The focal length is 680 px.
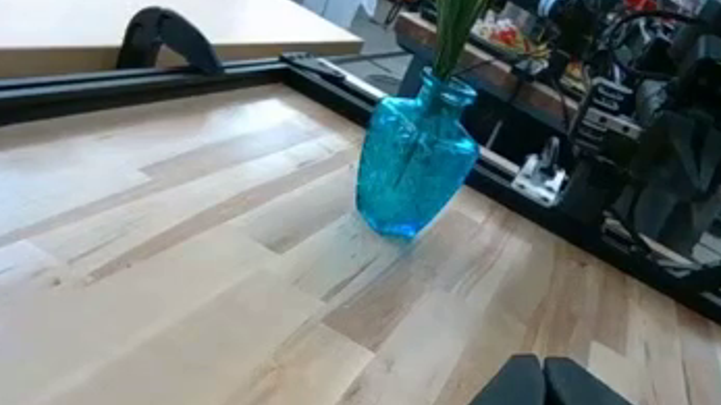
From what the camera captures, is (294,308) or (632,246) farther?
(632,246)

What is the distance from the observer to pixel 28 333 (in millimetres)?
318

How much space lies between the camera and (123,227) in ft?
1.377

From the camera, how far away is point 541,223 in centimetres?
71.4

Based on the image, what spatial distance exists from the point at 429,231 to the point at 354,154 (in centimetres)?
13.6

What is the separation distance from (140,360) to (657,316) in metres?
0.488

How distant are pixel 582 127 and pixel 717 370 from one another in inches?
10.05

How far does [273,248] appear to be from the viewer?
0.461 m

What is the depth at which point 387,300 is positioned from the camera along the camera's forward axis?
0.456 meters

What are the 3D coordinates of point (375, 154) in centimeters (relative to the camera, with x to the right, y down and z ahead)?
(1.3, -3.5, 52.5)

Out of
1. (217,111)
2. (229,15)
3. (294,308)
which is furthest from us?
(229,15)

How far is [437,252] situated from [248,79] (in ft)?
0.968

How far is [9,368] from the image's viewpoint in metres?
0.296

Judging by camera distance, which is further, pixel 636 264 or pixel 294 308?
pixel 636 264

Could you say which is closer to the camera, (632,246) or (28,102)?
(28,102)

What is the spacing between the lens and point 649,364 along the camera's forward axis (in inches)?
20.30

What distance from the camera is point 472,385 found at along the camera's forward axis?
399 millimetres

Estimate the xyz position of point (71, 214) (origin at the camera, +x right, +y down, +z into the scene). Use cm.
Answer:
(-15.8, 0.9, 41.2)

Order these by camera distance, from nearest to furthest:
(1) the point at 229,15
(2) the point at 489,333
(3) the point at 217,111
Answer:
1. (2) the point at 489,333
2. (3) the point at 217,111
3. (1) the point at 229,15

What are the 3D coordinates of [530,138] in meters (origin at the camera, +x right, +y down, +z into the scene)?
(0.440, -0.167, 1.715)

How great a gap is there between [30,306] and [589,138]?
1.358 feet

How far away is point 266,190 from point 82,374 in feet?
0.813

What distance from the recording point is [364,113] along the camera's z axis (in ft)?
2.532
